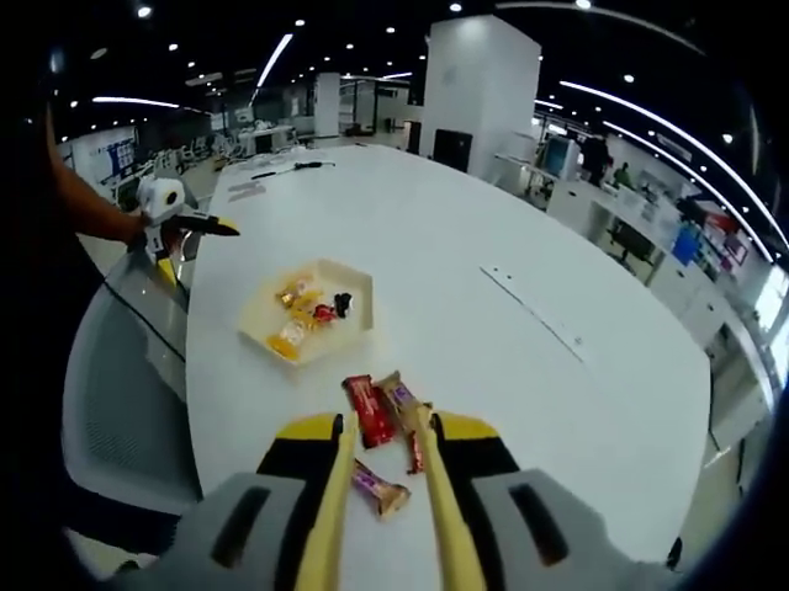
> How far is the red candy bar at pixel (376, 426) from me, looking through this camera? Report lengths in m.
About 0.261 m
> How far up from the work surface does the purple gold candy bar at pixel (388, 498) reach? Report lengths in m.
About 0.027 m
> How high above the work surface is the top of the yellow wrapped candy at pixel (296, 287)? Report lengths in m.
About 0.034 m
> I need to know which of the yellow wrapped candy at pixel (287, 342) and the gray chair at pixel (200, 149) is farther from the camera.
The gray chair
